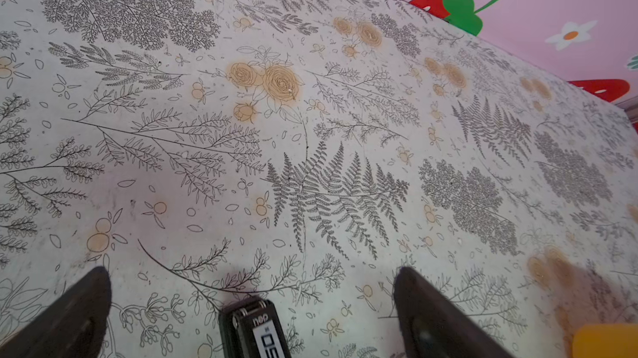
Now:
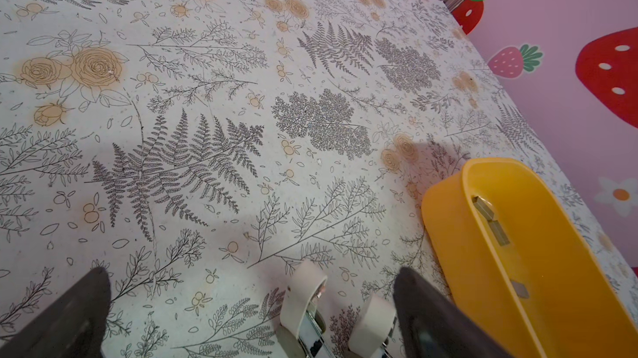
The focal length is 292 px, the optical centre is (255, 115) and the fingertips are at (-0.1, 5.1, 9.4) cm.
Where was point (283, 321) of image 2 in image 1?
out of view
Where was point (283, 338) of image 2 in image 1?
out of view
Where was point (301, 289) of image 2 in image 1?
out of view
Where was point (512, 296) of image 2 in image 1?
out of view
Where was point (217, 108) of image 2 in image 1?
[370, 151]
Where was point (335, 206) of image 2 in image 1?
[471, 295]
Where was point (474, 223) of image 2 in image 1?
out of view
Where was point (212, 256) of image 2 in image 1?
[349, 290]
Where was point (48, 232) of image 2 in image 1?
[231, 209]
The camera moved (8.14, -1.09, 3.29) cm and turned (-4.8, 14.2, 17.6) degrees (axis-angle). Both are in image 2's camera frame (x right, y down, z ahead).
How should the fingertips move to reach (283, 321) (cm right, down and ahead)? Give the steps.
In image 1: out of view, so can't triangulate
Depth ≈ 20.2 cm
Right of the camera ≈ 2.0 cm
Down from the camera ≈ 13.4 cm
From the fingertips = (right, down, depth) - fingertips = (2.0, 13.4, 20.2) - (-0.1, 5.1, 9.4) = (2.1, 8.3, 10.8) cm
Between the fingers? no
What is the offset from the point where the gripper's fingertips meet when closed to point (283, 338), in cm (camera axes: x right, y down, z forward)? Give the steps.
In image 1: out of view, so can't triangulate
Depth ≈ 21.1 cm
Right of the camera ≈ 2.1 cm
Down from the camera ≈ 15.1 cm
From the fingertips = (right, down, depth) - fingertips = (2.1, 15.1, 21.1) - (-0.1, 5.1, 9.4) = (2.2, 10.0, 11.7) cm
Between the fingers? no
